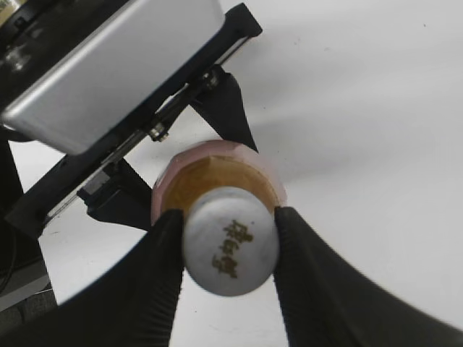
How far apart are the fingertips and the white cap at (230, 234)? Right now, the white cap at (230, 234) is 16 millimeters from the gripper tips.
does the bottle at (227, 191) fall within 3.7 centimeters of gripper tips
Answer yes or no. Yes
